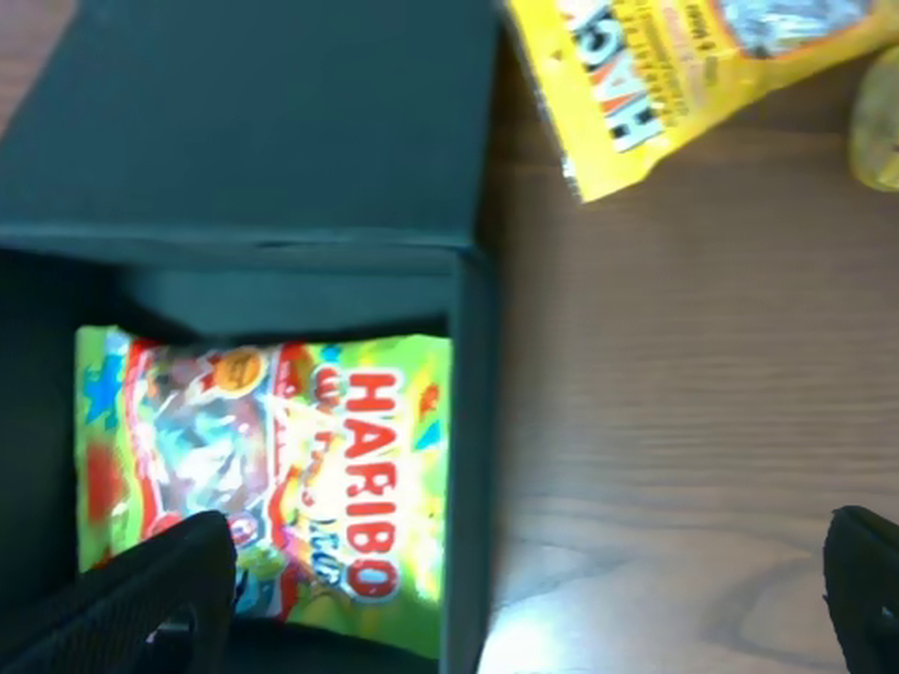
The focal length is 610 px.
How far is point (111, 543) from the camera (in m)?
0.286
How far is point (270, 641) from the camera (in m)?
0.279
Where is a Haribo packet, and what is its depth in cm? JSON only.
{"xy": [266, 470], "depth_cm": 27.5}
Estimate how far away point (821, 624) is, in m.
0.274
